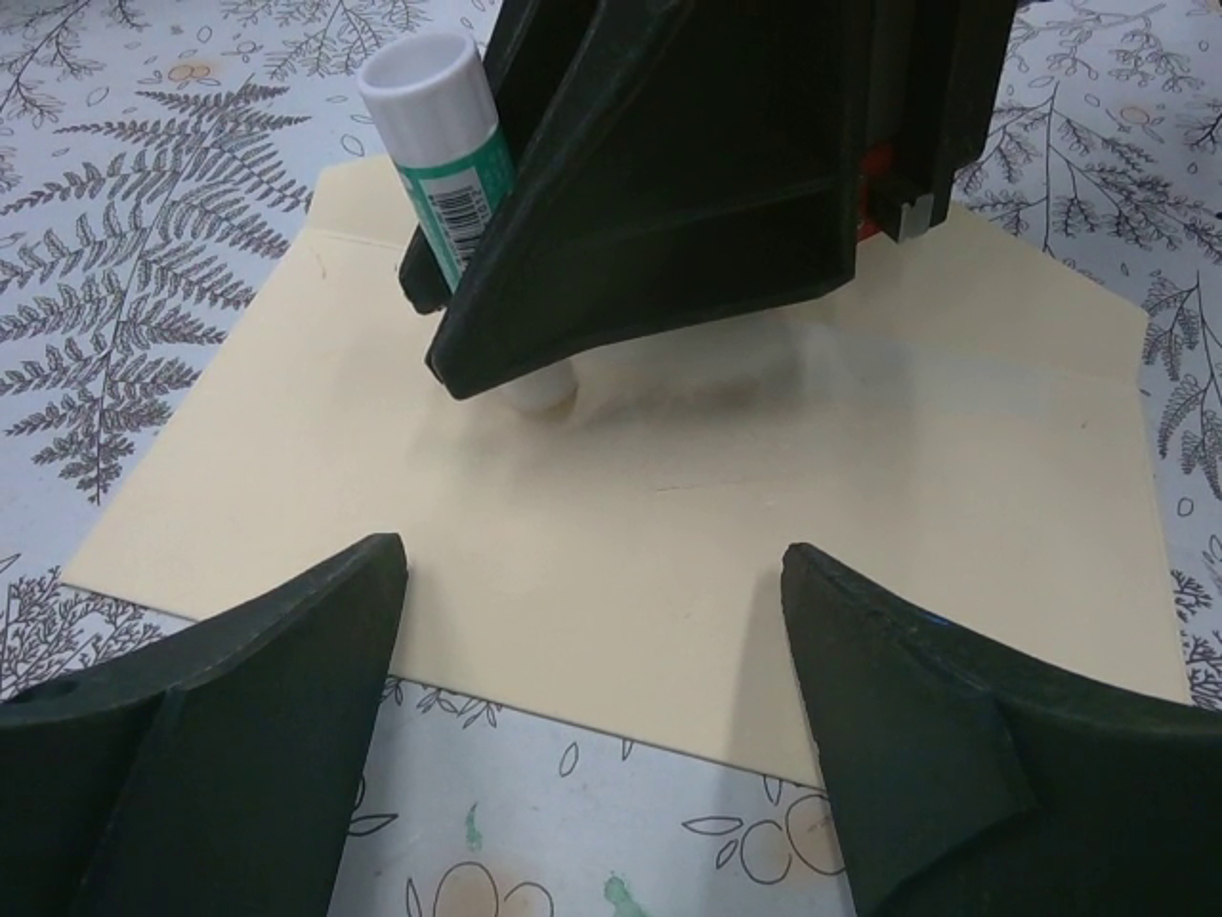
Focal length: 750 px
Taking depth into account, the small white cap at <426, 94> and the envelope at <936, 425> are 131 mm apart.
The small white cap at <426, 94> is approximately 19 mm in width.
